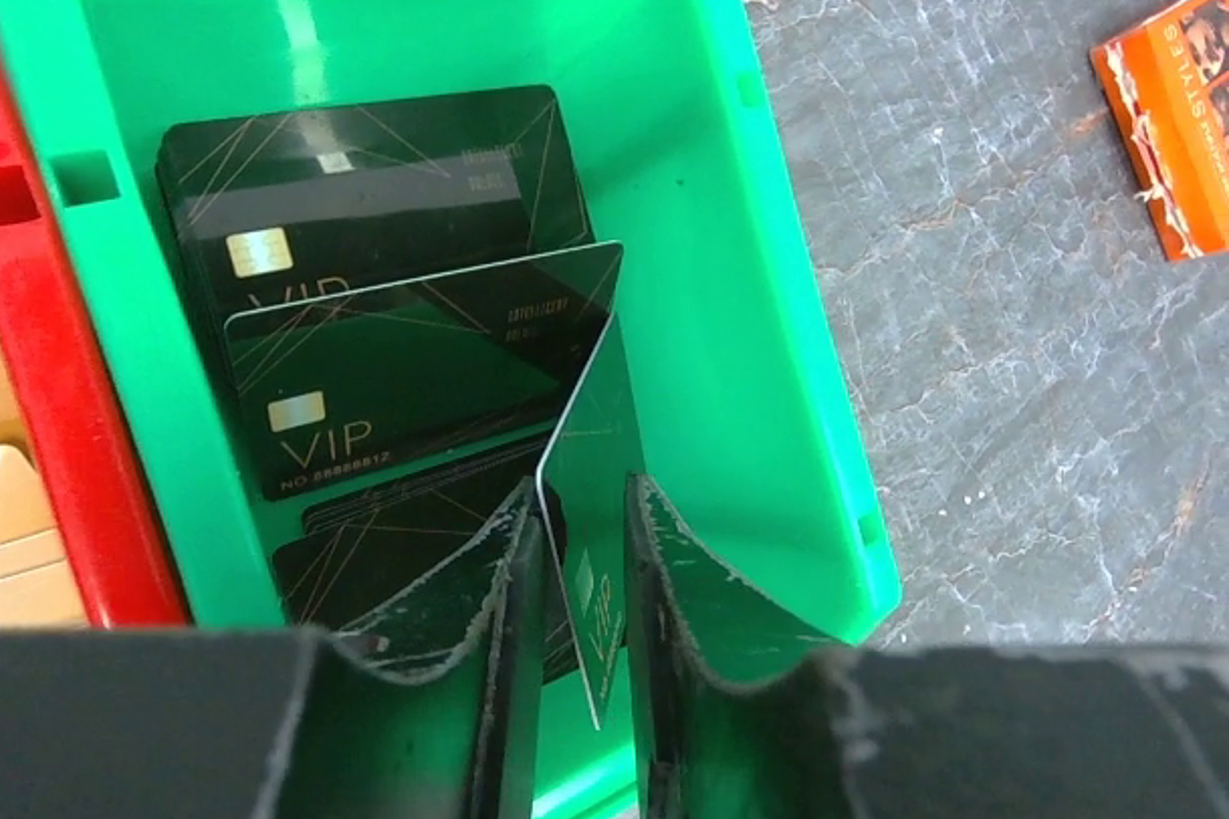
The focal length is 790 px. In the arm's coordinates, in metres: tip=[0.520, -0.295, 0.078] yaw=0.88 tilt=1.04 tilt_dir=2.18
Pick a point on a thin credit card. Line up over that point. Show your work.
Thin credit card: pixel (362, 382)
Where the gripper would land: (584, 500)
Gap right in the image ≈ -0.036 m
Gap up in the image ≈ 0.025 m
Image right, in the arm's axes = (cos(yaw), sin(yaw)) = (cos(0.88), sin(0.88)) = (0.637, 0.771)
Image up, in the arm's axes = (-sin(yaw), cos(yaw)) = (-0.771, 0.637)
Move = gap right · image right + gap up · image up = -0.036 · (0.637, 0.771) + 0.025 · (-0.771, 0.637) = (-0.042, -0.012) m
New position = tip + move = (0.520, -0.295) + (-0.042, -0.012) = (0.478, -0.307) m
Distance to move = √((-0.042)² + (-0.012)²) = 0.044 m
Already lined up (within 0.02 m)? 0.044 ≥ 0.02, so no
